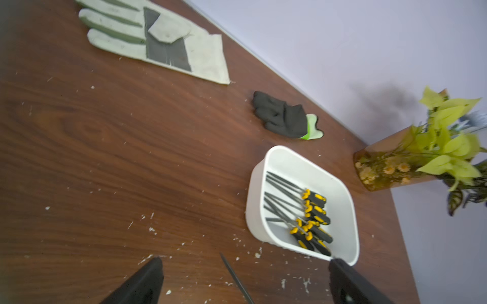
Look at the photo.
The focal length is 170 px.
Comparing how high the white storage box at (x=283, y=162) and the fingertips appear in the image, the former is higher.
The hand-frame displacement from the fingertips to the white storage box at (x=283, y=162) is 8 cm right, 6 cm down and 25 cm forward.
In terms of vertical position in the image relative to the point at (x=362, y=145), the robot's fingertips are further down.
